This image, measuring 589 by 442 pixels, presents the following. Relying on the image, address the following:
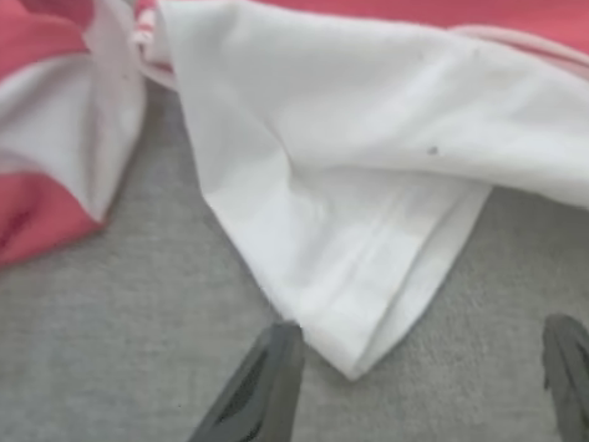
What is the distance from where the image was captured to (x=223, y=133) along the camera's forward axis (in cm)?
14.6

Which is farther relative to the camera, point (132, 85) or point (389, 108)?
point (132, 85)

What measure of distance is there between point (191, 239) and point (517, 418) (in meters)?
0.084

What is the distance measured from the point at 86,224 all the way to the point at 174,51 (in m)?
0.042

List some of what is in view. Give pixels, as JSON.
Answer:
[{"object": "white sleeve", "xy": [369, 169]}]

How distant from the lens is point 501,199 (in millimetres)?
156

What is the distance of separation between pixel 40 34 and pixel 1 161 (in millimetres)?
27

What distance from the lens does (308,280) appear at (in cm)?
13.7

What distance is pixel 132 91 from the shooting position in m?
0.162

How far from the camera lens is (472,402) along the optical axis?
12.4cm

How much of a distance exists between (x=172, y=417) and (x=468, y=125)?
89mm

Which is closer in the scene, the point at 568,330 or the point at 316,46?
the point at 568,330

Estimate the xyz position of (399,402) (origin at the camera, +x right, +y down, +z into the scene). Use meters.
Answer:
(0.022, 0.038, 0.125)

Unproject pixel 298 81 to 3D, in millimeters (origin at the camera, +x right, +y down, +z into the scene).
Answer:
(2, -31, 144)

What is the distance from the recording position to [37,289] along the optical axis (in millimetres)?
140

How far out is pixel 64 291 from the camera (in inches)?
5.51

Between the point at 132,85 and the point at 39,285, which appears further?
the point at 132,85

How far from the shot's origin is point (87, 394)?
0.127m
